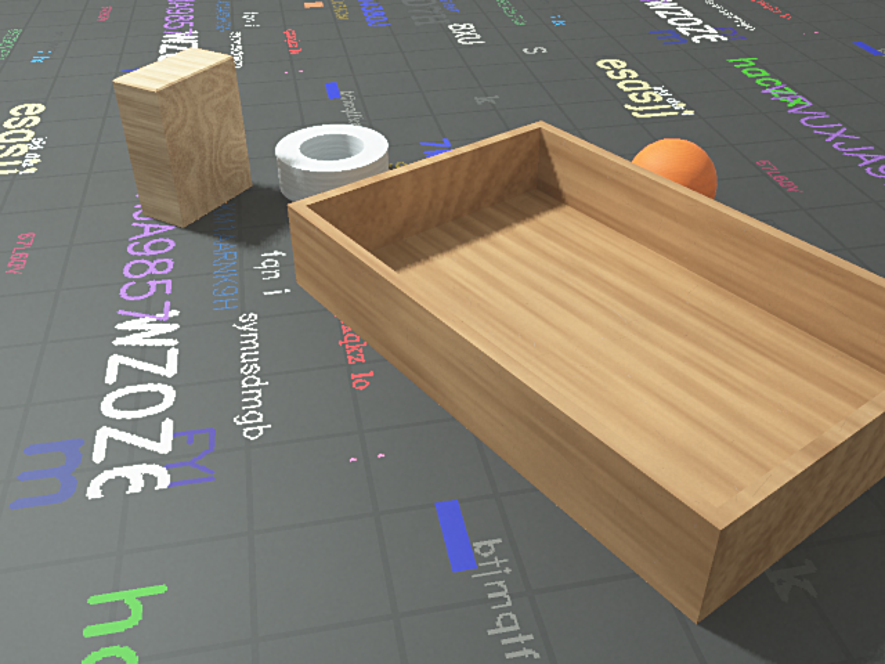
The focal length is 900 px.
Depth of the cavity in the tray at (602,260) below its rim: 3.1 cm
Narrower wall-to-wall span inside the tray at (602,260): 12.4 cm
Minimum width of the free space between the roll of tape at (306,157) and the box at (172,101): 1.3 cm
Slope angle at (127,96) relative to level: 90°
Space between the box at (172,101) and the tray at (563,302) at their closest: 7.4 cm
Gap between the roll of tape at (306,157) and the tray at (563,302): 4.2 cm
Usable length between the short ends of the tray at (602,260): 20.1 cm
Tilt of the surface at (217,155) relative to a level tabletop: 90°
